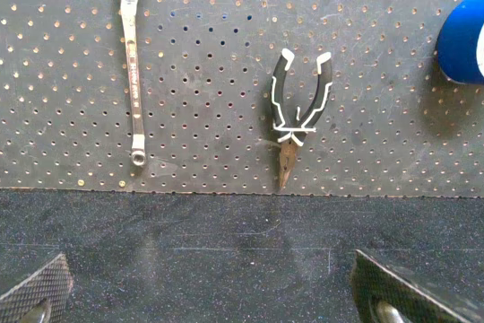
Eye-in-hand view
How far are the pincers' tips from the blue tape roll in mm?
roughly 351mm

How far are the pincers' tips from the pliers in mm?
roughly 272mm

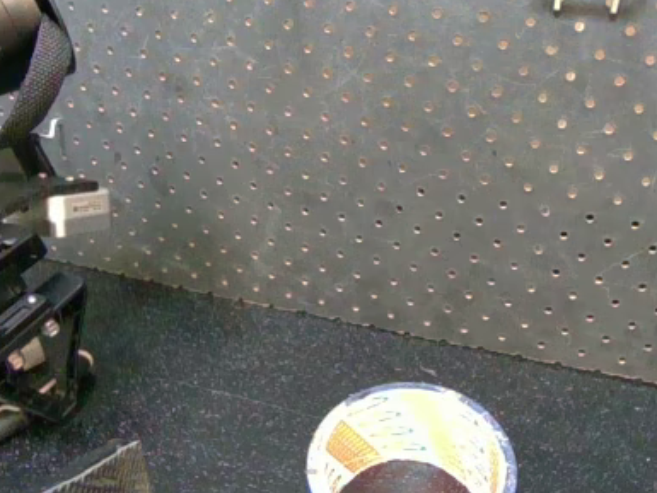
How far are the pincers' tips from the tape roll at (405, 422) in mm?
roughly 190mm

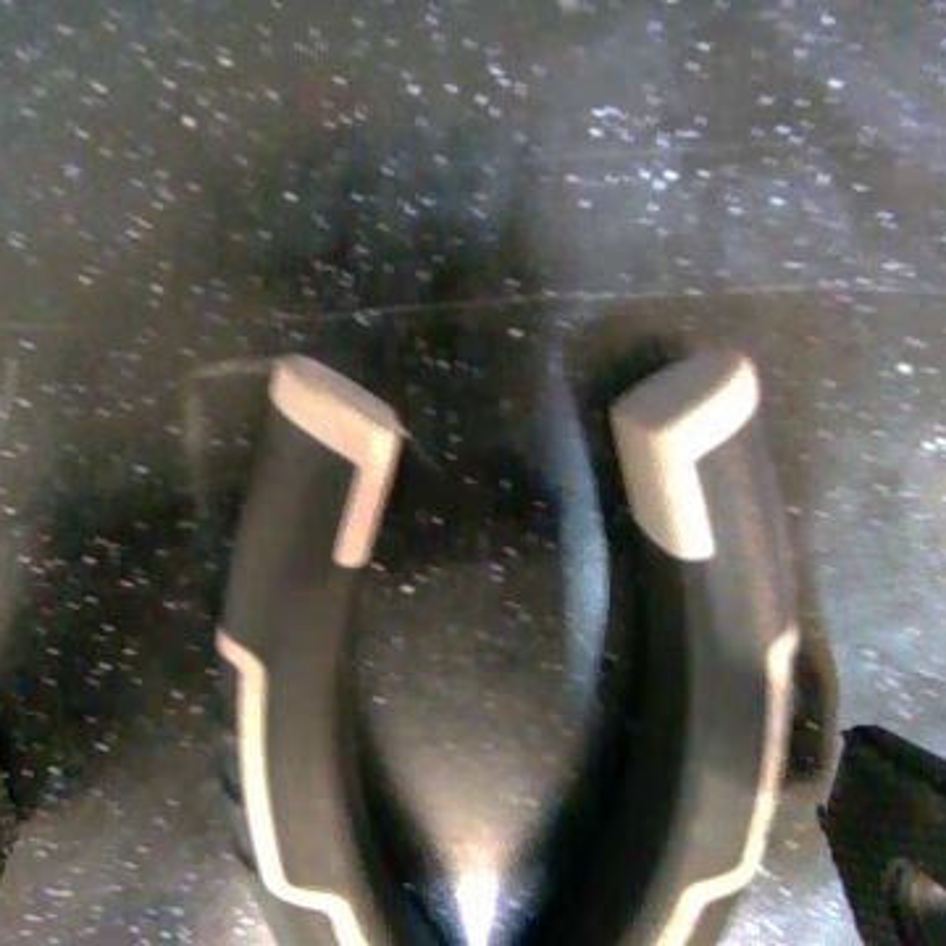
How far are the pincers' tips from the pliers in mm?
roughly 30mm

